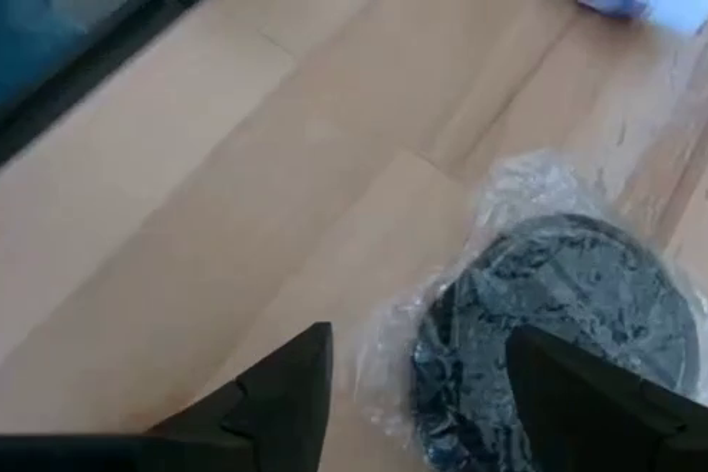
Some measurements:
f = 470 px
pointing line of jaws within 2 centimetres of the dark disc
no
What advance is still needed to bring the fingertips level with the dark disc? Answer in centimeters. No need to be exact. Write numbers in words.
three centimetres
